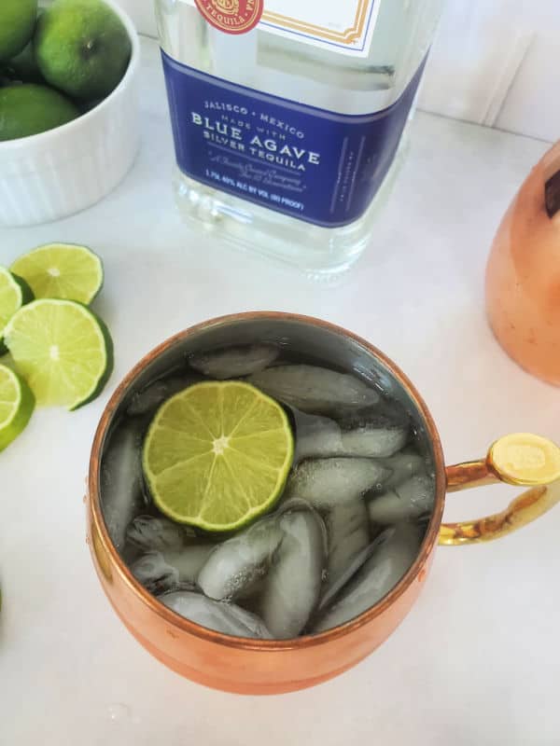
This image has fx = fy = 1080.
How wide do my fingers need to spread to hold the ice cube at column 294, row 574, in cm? 1.5 cm
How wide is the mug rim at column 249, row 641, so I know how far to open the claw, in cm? 8.6 cm
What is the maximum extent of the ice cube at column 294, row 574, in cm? 3.6 cm
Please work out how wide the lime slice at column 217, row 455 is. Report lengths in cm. 4.2 cm
